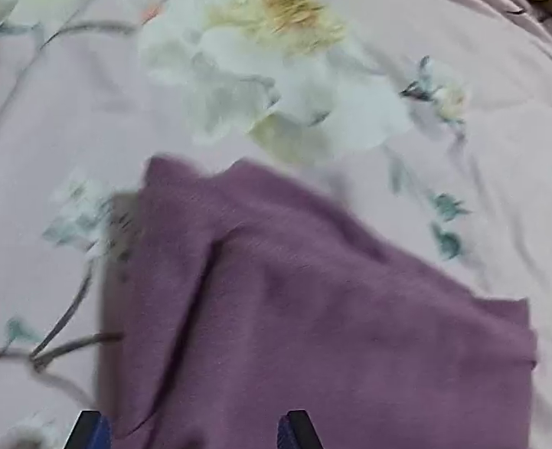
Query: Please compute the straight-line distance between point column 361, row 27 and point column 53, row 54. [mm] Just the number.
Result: 244
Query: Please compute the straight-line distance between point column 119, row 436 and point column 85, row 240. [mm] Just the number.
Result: 79
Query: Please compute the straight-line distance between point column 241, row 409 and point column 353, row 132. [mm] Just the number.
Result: 170
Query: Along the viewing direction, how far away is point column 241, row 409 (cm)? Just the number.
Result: 15.3
